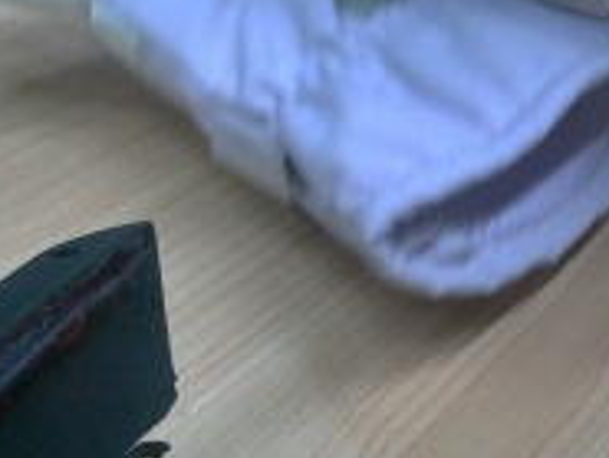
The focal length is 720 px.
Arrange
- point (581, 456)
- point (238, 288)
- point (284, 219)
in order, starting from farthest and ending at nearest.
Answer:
point (284, 219), point (238, 288), point (581, 456)

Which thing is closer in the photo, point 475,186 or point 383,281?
point 475,186

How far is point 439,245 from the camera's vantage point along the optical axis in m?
0.149

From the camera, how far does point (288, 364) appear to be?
16.9 cm

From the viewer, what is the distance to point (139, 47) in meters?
0.204

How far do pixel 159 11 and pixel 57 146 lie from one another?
0.073 meters

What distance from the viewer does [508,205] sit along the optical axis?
0.159 metres

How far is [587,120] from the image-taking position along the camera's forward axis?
16.4 centimetres

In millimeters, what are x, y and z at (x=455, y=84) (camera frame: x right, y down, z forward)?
(35, -34, 162)

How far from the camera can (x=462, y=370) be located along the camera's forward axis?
0.527ft

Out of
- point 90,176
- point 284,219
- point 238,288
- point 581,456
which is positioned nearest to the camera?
point 581,456

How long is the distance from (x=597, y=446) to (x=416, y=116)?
8.1cm

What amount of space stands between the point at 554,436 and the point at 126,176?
15.4cm

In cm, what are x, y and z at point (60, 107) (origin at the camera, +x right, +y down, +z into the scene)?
(-8.4, -4.4, 27.7)

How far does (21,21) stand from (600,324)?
0.289m

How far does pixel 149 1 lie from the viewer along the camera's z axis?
0.681 ft

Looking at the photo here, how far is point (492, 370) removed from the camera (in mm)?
160

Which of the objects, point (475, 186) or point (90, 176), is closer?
point (475, 186)

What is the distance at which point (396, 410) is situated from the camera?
0.155m

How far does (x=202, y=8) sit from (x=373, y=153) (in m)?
0.077

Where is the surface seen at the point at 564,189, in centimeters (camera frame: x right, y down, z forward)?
(6.4, -1.0, 16.9)

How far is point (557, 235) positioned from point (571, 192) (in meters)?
0.011

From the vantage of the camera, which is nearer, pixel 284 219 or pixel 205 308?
pixel 205 308
